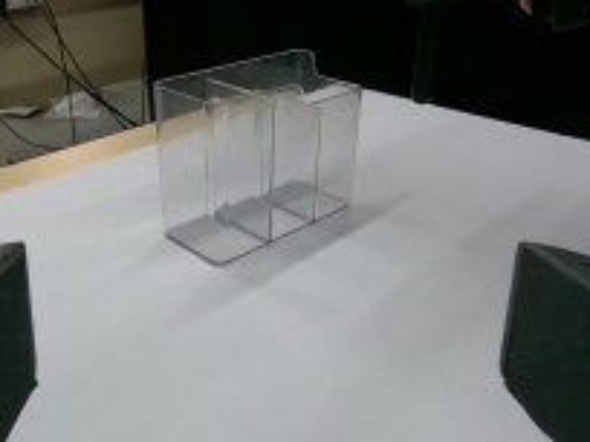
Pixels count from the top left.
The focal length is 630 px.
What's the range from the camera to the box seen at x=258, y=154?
about 36.3 cm
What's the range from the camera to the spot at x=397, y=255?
about 39.9 cm
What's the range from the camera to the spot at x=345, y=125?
about 40.9 cm
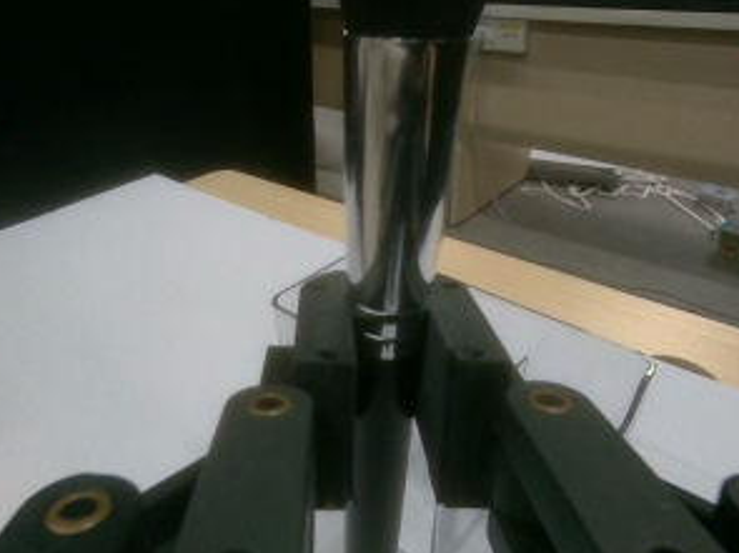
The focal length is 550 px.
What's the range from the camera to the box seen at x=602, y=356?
about 19.2 cm
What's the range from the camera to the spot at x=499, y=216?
about 188.2 cm
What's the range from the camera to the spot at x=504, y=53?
about 146.0 cm
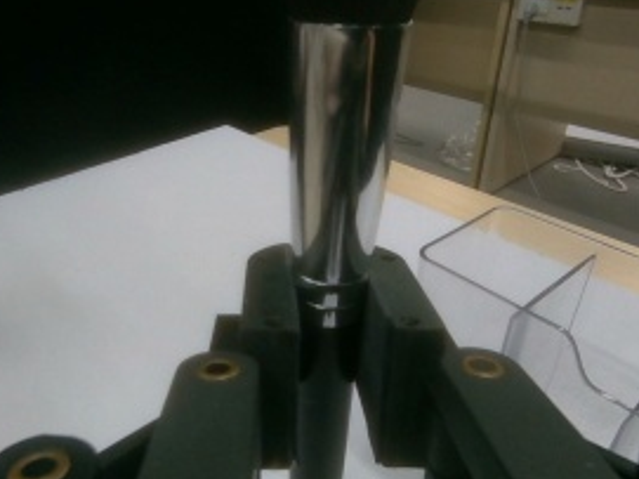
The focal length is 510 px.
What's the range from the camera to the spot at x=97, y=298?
about 33.2 cm
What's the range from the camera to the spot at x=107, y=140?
about 77.0 cm
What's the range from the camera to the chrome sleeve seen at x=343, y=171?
about 6.2 cm
